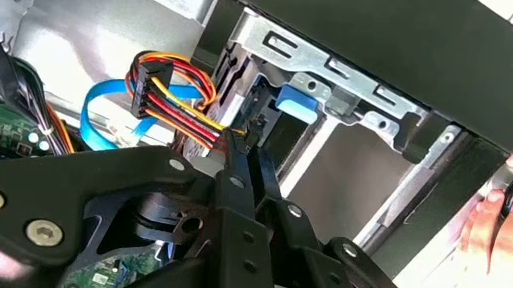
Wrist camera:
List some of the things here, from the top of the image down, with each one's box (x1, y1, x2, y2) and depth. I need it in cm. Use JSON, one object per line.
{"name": "multicolored wire bundle", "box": [125, 51, 224, 149], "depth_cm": 16.3}
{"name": "multicolored wire bundle", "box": [12, 58, 75, 155], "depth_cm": 24.6}
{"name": "black cable connector", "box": [131, 61, 174, 118], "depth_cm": 16.6}
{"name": "blue plastic latch", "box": [276, 85, 318, 124], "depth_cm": 15.2}

